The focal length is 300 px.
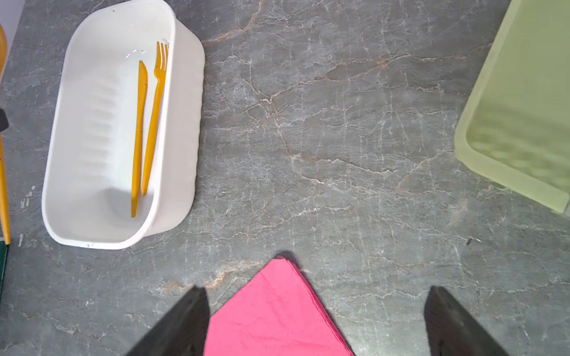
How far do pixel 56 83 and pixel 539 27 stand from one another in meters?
0.62

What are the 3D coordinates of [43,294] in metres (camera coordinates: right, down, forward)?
(-0.311, 0.137, 0.448)

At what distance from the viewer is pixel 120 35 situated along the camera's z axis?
1.230 feet

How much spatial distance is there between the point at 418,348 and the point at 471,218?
0.354 feet

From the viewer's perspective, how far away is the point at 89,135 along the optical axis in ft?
1.27

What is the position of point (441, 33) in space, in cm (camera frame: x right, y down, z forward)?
(14.6, -12.5, 24.9)

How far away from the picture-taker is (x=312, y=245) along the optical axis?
29.3 centimetres

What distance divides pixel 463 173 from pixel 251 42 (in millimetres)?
258

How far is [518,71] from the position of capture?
0.715 ft

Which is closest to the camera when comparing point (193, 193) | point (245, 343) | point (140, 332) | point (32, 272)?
point (245, 343)

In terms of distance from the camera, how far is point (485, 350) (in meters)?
0.07

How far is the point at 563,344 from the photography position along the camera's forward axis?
21.0 cm

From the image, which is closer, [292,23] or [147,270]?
[292,23]

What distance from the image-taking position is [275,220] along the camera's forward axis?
31.0 cm

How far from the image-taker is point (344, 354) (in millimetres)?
272

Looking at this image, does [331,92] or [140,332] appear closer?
[331,92]

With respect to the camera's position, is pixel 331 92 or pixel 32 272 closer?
pixel 331 92

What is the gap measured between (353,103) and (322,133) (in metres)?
0.04

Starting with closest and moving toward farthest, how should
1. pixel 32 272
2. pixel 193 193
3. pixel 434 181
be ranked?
pixel 434 181
pixel 193 193
pixel 32 272

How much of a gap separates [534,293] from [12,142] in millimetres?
695

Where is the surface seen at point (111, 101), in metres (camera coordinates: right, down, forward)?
(-0.222, -0.095, 0.403)

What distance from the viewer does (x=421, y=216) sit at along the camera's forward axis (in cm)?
25.2

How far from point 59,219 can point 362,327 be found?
1.091 feet
